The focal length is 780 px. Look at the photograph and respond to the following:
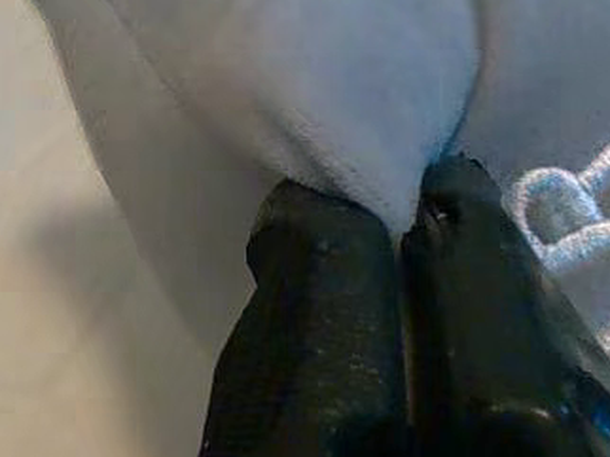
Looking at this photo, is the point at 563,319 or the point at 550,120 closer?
the point at 563,319

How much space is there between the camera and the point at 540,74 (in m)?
0.109

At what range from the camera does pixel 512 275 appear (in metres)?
0.070

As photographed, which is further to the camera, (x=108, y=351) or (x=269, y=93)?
(x=108, y=351)

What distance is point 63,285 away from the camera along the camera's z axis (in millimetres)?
369

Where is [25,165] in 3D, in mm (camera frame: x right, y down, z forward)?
(-154, -35, 430)

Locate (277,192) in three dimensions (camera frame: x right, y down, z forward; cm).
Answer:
(-0.3, -0.4, 8.5)

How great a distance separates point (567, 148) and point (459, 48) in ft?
0.069

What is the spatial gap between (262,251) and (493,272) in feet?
0.073

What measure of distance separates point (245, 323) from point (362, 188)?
0.062ft

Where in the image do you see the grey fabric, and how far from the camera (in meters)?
(336, 67), 0.088 meters

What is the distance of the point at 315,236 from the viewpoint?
0.244 ft

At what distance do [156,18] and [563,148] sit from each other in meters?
0.067

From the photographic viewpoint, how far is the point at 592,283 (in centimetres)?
9.6

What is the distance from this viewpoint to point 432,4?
0.104 meters

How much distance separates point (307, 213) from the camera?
0.255ft

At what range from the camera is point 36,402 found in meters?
0.328

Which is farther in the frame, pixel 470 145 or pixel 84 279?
pixel 84 279
